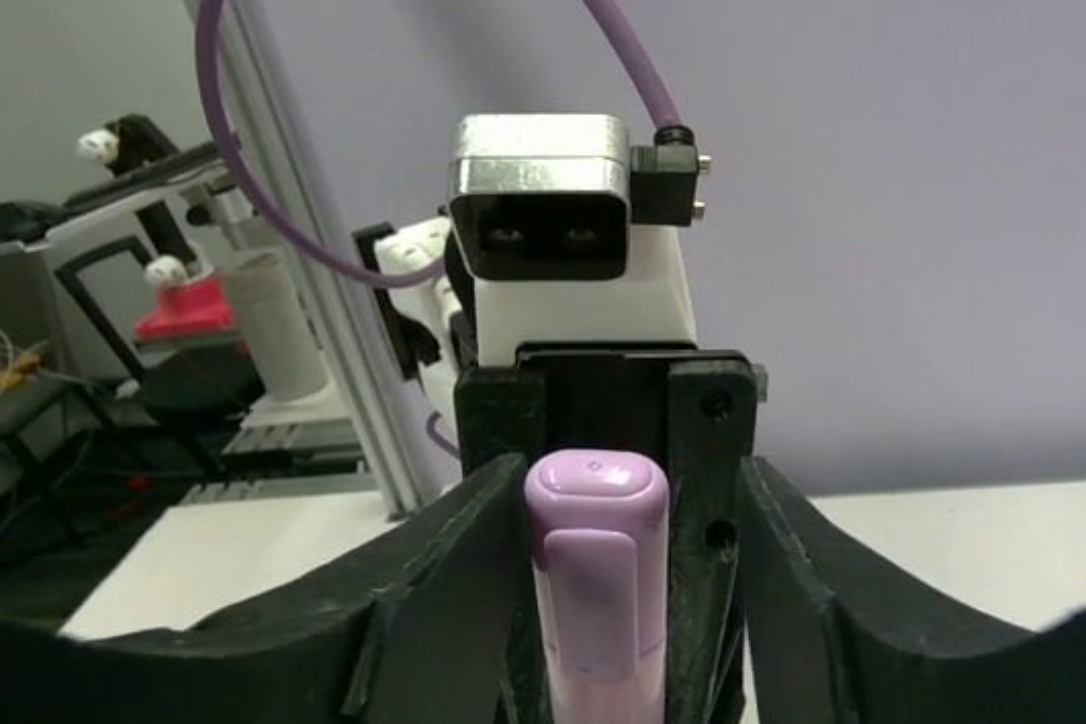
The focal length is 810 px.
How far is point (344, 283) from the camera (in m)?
0.73
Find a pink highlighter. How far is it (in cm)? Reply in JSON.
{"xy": [598, 504], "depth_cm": 12.7}
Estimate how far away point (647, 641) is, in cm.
14.3
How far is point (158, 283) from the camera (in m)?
1.28
